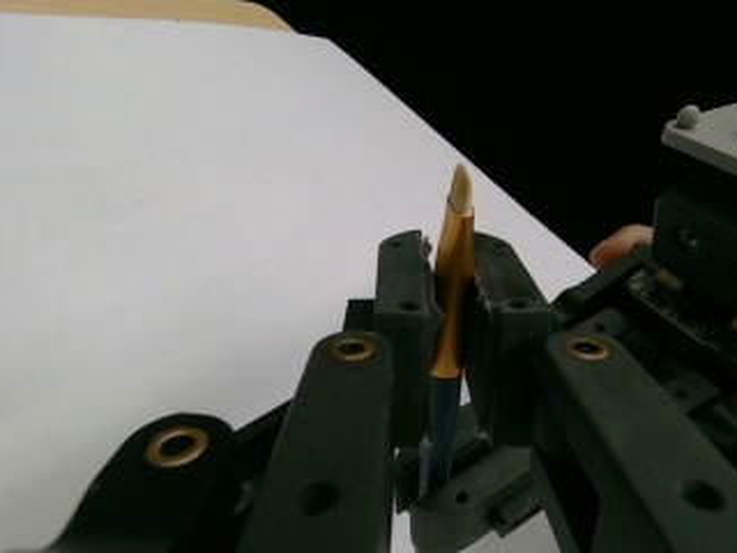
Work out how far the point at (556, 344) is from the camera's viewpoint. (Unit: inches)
roughly 2.9 in
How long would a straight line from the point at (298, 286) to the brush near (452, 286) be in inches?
roughly 7.7 in
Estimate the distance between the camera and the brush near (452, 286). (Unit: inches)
roughly 3.9 in
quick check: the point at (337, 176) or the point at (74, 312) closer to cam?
the point at (74, 312)
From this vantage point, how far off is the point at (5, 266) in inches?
roughly 8.5 in
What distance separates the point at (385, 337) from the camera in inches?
roughly 3.2 in
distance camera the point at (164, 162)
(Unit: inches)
roughly 11.9 in
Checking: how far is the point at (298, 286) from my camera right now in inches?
roughly 11.2 in
